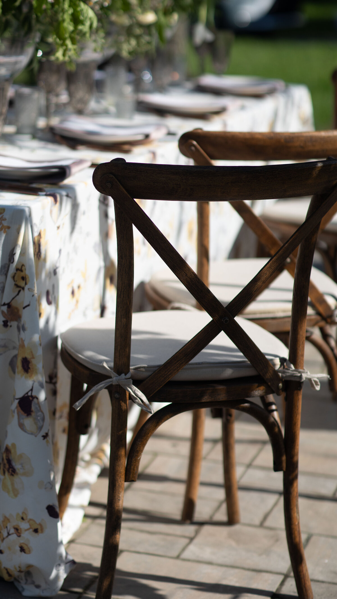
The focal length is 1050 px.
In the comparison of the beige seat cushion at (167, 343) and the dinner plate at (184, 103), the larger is the beige seat cushion.
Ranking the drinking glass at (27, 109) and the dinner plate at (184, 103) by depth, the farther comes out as the dinner plate.
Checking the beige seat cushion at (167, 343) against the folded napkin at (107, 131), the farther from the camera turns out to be the folded napkin.
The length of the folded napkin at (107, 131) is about 0.25 m.
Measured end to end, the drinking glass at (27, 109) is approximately 0.10 m.
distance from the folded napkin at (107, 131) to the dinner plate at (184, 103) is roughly 0.52 m
